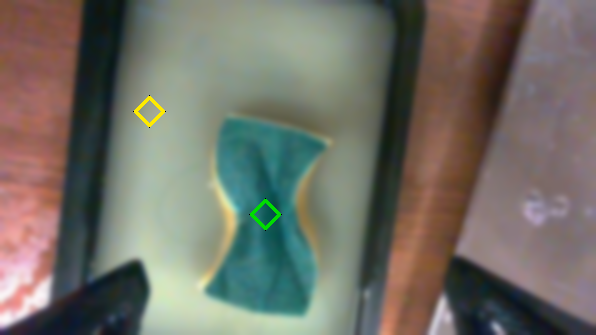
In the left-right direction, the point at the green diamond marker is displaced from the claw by 0.019 m to the left.
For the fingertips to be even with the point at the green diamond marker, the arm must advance 0.078 m.
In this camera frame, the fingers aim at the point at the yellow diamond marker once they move up.
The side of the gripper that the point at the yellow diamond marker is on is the left.
